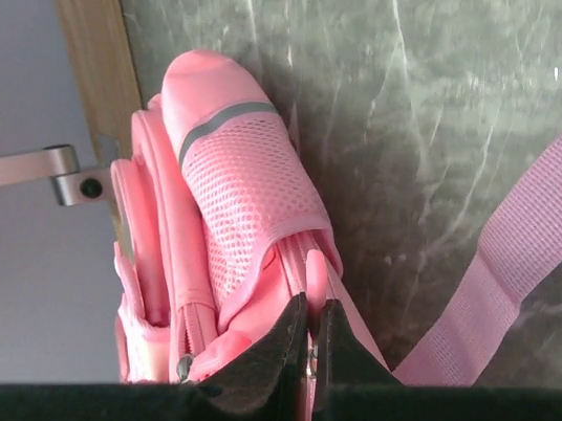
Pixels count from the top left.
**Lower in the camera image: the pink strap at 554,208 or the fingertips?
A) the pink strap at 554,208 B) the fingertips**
B) the fingertips

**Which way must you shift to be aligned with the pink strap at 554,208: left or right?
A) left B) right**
B) right

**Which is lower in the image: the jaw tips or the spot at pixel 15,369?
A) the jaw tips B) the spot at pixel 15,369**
B) the spot at pixel 15,369

